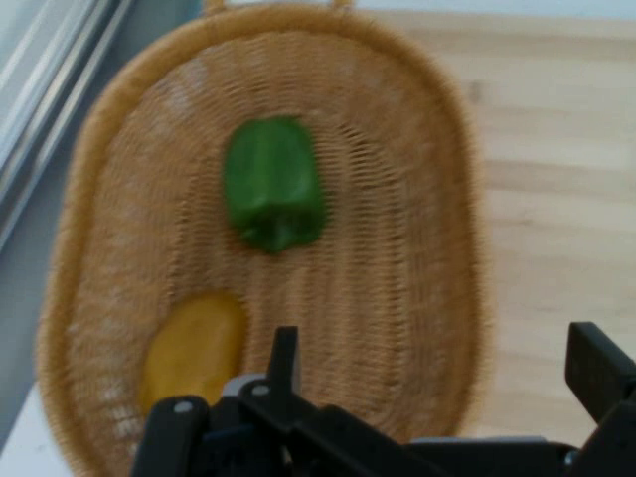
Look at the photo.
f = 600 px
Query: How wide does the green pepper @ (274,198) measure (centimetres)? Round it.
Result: 6 centimetres
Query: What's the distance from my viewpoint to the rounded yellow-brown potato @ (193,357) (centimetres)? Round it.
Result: 35 centimetres
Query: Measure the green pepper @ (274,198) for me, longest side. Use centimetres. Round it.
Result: 9 centimetres
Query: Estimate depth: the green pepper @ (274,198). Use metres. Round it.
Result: 0.37 metres
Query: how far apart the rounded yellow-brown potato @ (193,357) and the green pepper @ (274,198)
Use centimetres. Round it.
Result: 11 centimetres
